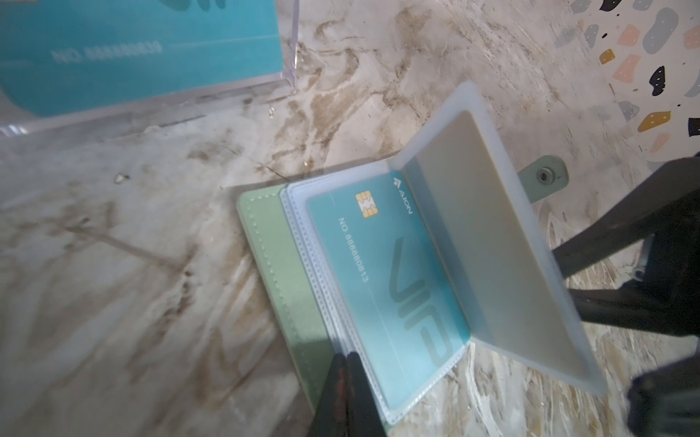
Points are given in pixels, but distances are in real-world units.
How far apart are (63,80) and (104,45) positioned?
0.01m

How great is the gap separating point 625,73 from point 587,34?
0.10 metres

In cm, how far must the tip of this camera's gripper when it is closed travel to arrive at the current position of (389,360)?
2.0

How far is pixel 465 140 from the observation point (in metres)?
0.09

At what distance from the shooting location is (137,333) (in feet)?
0.25

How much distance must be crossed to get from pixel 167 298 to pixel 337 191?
71 millimetres

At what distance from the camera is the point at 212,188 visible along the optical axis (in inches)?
3.80

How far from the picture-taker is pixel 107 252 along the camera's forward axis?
0.255 feet

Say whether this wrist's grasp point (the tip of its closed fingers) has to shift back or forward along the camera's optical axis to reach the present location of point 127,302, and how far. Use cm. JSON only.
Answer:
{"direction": "back", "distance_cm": 1.7}

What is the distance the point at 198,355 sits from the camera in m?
0.08

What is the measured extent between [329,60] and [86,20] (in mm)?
103

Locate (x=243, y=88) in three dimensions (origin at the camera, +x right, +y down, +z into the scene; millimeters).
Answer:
(-46, -60, 111)

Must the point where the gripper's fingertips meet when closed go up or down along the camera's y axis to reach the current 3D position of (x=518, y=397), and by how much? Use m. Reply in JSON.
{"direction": "down", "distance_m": 0.040}

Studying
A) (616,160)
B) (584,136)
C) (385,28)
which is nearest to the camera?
(385,28)

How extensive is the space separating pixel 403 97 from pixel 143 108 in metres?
0.14

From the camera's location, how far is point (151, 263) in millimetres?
82

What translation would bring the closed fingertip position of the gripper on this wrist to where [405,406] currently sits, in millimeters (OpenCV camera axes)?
(25, 15, 4)

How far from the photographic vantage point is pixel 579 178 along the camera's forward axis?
0.27 metres

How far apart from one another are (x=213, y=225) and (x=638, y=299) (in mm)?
177

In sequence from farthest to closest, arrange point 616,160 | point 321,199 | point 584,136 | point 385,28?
point 616,160, point 584,136, point 385,28, point 321,199

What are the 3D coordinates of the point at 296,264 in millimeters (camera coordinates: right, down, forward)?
(-19, 12, 95)

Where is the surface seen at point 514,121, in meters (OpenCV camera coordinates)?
(0.158, -0.095, 0.230)

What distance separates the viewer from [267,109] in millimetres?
116

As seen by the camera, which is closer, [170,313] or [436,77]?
[170,313]

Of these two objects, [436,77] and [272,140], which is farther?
[436,77]

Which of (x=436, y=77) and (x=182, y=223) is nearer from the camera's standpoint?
(x=182, y=223)

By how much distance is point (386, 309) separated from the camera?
0.10m
